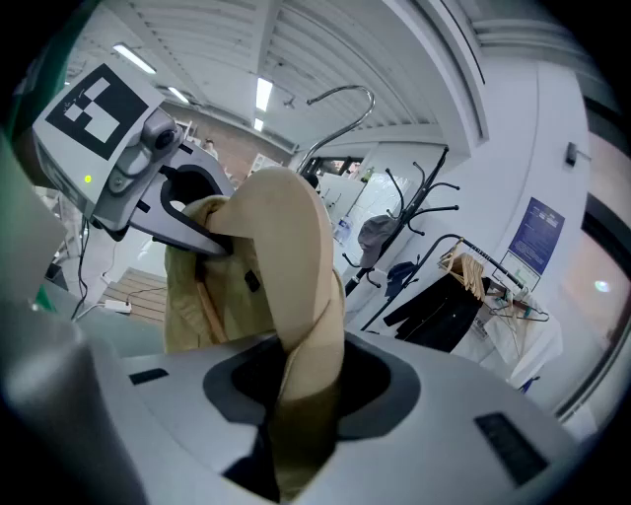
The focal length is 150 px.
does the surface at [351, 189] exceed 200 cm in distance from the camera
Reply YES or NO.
NO.
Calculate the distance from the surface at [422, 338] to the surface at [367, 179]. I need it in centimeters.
132.3 cm.
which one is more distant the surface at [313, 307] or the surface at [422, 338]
The surface at [422, 338].
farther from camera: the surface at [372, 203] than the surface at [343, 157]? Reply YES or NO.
NO.
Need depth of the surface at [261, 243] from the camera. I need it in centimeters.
9.4 cm.
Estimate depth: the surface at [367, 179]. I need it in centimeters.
126.3 cm.
